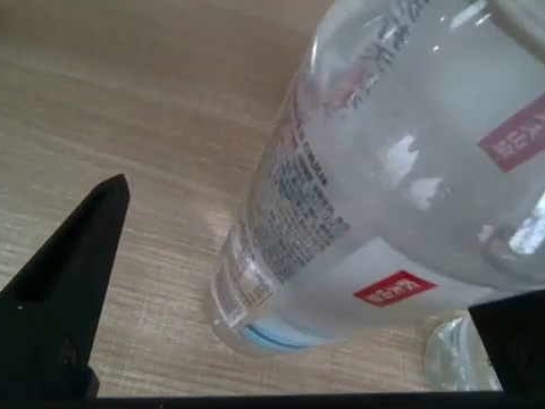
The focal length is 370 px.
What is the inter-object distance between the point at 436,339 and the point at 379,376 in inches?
1.40

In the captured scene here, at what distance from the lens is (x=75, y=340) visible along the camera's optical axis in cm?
7.8

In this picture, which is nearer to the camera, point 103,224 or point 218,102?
point 103,224

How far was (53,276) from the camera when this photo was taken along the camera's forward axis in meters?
0.075

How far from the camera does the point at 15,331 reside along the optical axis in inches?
2.50

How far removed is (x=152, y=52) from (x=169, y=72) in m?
0.020

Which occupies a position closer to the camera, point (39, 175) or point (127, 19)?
point (39, 175)

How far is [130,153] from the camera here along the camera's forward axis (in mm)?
208

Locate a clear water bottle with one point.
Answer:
(380, 170)

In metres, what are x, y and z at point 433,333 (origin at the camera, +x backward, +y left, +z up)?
(-0.204, -0.085, -0.069)

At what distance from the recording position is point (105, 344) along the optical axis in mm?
163

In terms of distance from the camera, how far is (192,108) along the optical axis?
0.766 ft

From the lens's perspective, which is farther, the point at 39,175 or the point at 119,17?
the point at 119,17

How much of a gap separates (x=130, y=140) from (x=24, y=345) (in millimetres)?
167

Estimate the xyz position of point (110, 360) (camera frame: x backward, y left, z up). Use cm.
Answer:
(-16.0, 7.3, -7.0)

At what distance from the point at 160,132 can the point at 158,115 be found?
13 millimetres

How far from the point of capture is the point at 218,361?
17.3cm

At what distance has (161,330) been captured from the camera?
172 millimetres
